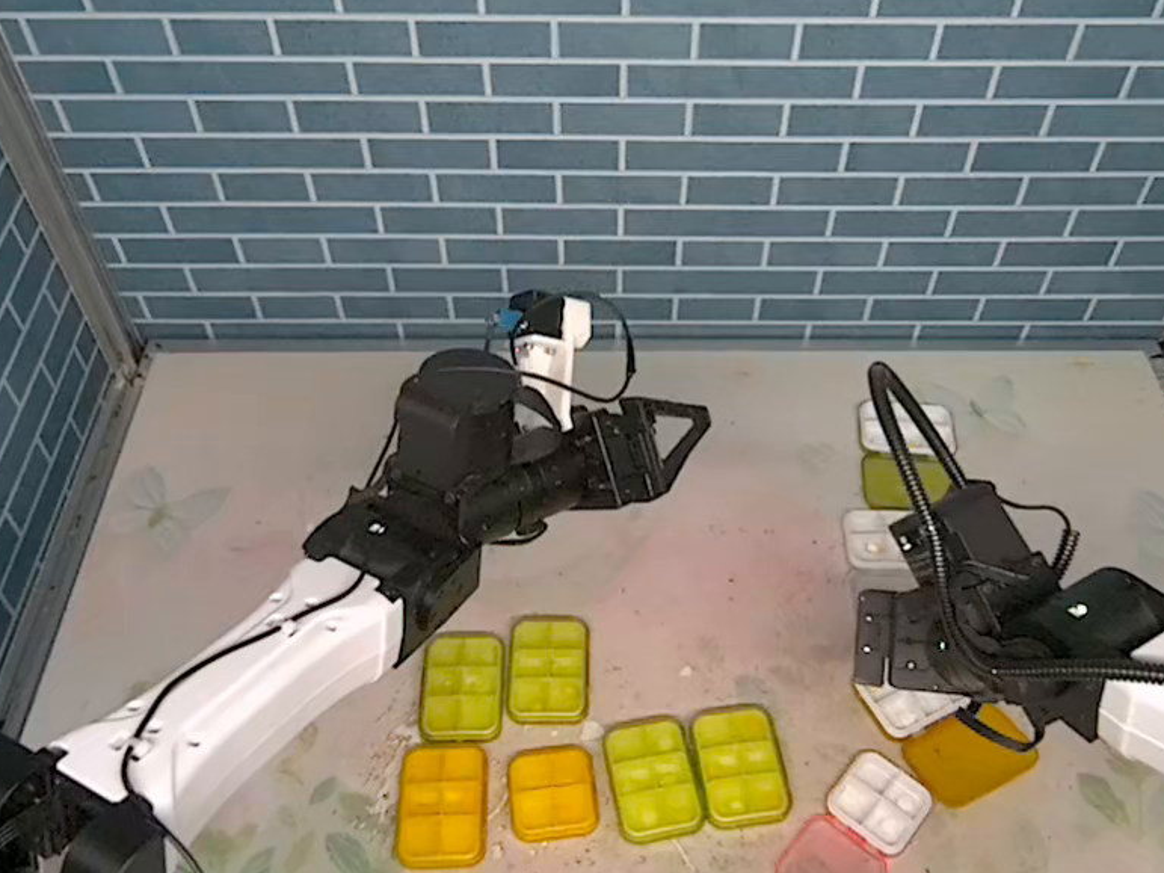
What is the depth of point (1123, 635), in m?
0.564
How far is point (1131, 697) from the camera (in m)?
0.543
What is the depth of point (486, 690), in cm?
95.8
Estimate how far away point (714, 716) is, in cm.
95.5
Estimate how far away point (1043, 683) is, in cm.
57.5
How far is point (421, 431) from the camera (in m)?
0.613
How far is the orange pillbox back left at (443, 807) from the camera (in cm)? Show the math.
Real span ≈ 9.5 cm
Edges: (443, 745), (443, 869)
Apparent span = 869 - 745 = 124 px
Focal length ≈ 1110 px
Distance = focal length · real span / apparent span = 1110 · 9.5 / 124 = 85.0 cm
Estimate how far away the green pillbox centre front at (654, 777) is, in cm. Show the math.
Real span ≈ 10.4 cm
Edges: (642, 715), (666, 839)
Apparent span = √((666 - 642)² + (839 - 715)²) = 126 px
Distance = focal length · real span / apparent span = 1110 · 10.4 / 126 = 91.6 cm
